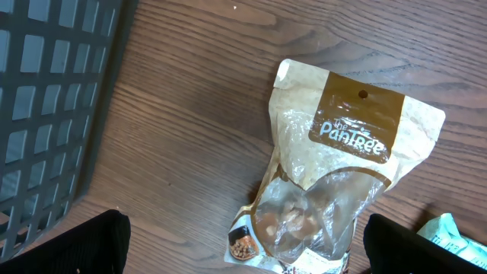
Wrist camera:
how far do I still have to push forward to be even with the brown Pantree snack pouch
1. 7.0 centimeters 2. 12.2 centimeters
2.
In this picture, the brown Pantree snack pouch is left of the gripper or right?
1. right 2. left
1.
